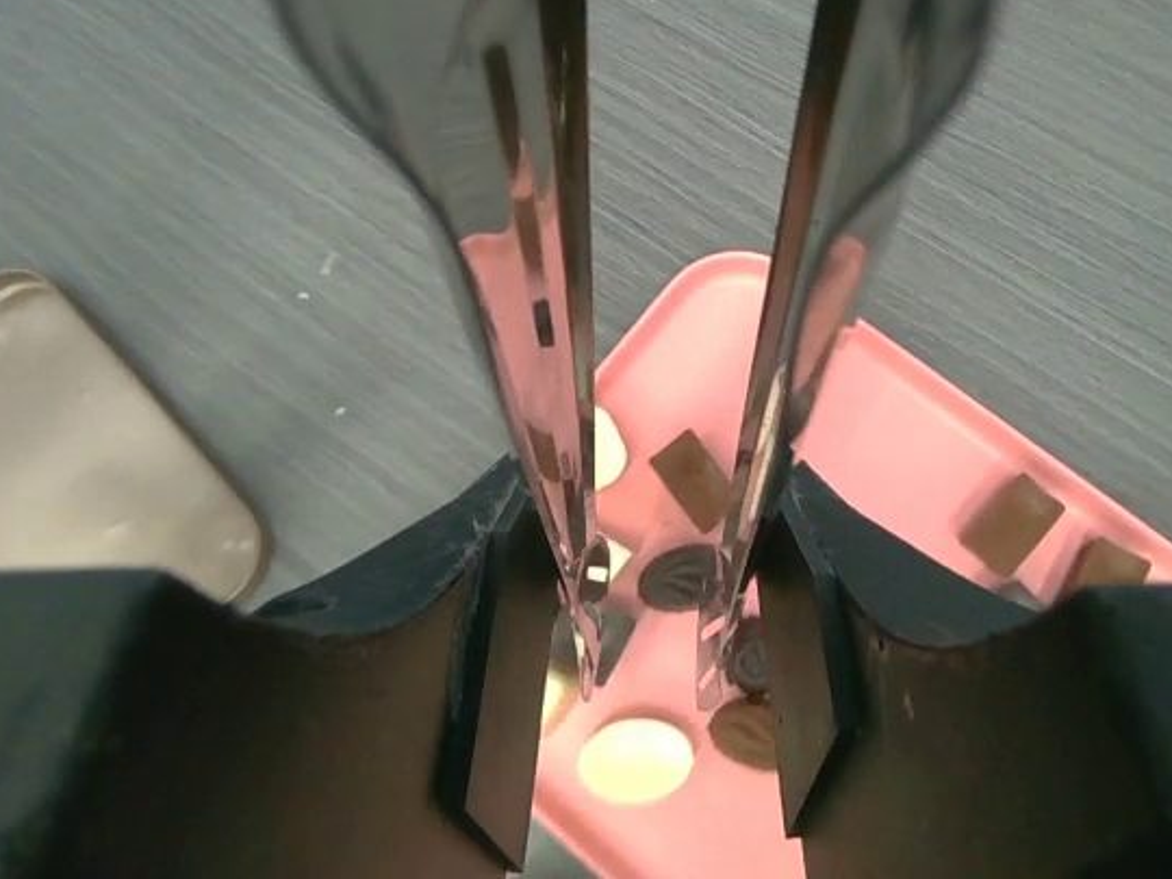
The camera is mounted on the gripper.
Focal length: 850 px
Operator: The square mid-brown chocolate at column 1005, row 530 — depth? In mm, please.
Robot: Roughly 317mm.
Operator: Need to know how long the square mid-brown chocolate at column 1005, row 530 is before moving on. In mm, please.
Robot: It's about 34mm long.
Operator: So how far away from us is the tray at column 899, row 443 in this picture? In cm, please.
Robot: Maybe 33.7cm.
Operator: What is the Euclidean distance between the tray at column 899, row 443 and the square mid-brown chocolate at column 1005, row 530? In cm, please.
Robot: ~5.0cm
